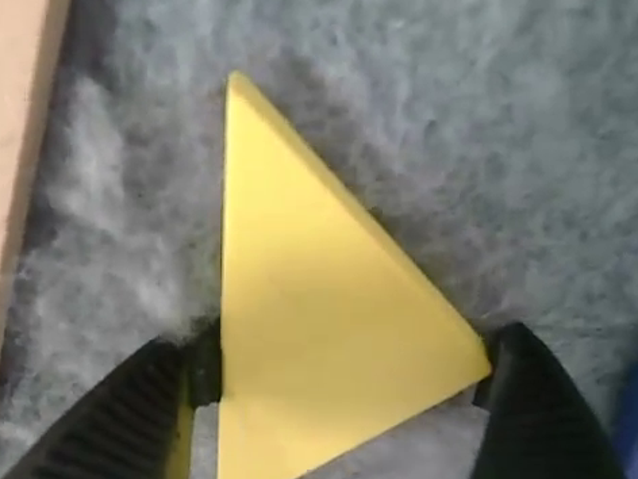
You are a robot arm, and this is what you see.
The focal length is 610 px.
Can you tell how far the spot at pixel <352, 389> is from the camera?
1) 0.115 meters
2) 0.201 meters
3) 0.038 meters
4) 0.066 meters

1) 0.115 meters

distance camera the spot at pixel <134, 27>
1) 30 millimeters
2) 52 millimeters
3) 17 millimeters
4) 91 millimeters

4) 91 millimeters

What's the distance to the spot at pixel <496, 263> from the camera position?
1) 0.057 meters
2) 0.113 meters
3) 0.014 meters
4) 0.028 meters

2) 0.113 meters

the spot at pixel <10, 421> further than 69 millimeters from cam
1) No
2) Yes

2) Yes

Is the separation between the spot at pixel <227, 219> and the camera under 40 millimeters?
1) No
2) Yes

1) No

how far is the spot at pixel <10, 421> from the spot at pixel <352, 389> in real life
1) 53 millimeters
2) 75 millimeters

2) 75 millimeters

